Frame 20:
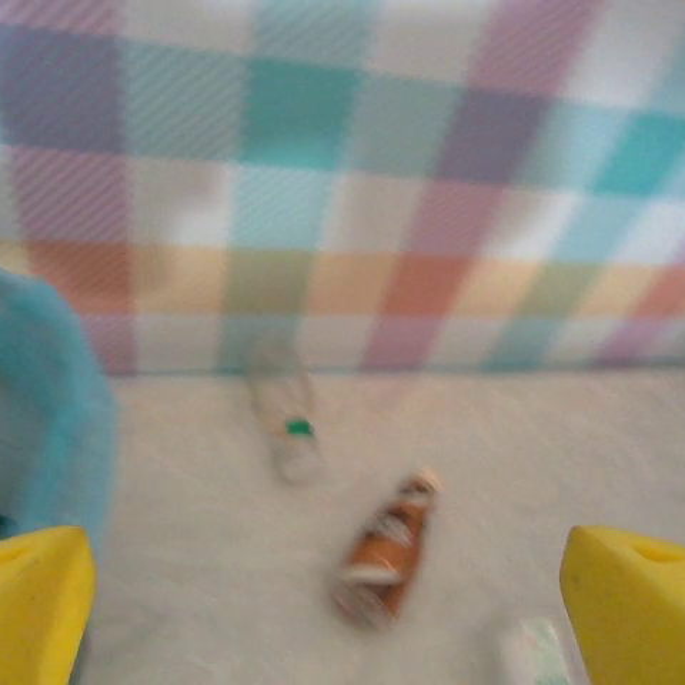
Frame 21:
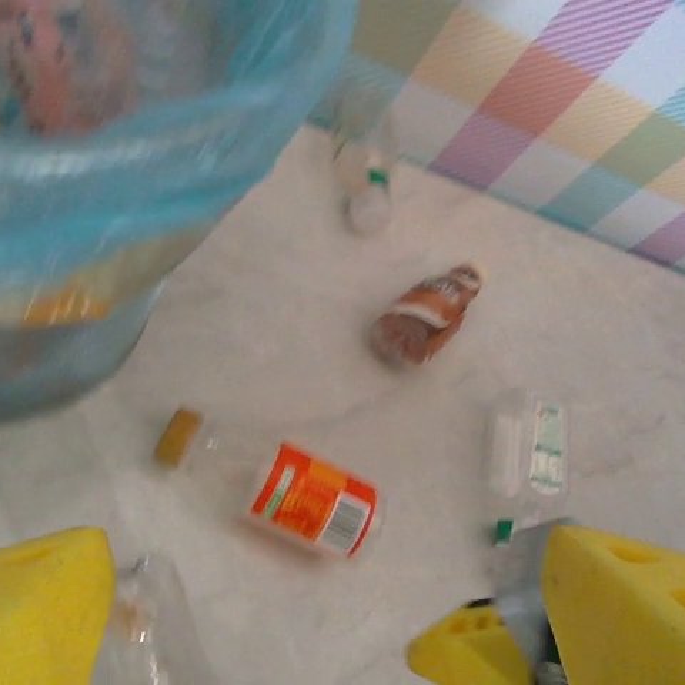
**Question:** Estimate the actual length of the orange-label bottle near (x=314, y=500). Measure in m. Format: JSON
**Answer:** {"answer_m": 0.077}

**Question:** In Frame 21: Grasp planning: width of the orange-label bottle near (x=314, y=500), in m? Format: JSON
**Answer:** {"answer_m": 0.054}

